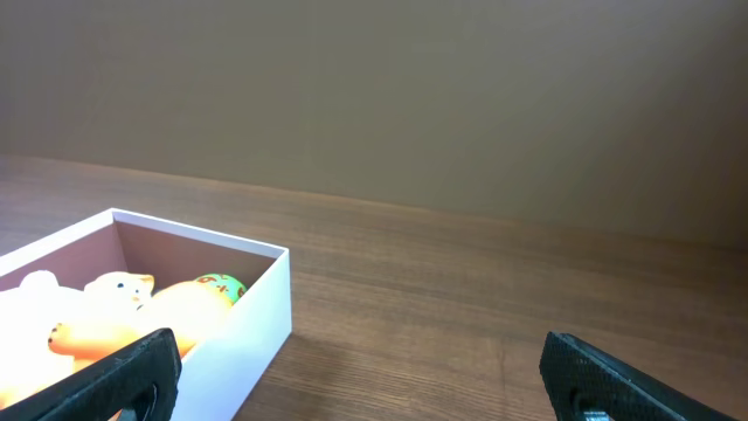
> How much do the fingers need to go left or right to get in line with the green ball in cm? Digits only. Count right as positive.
-12.4
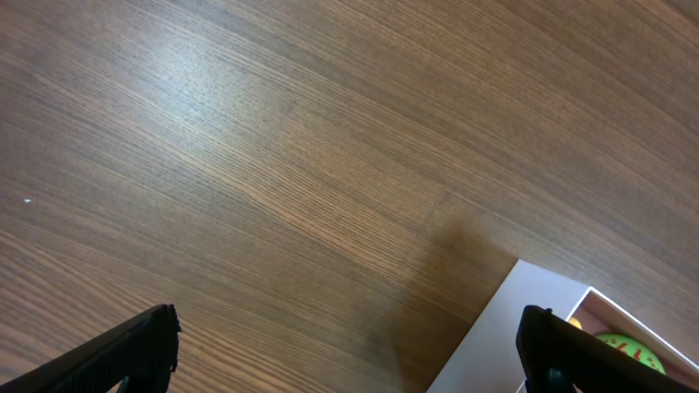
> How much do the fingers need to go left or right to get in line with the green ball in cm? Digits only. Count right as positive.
+26.4
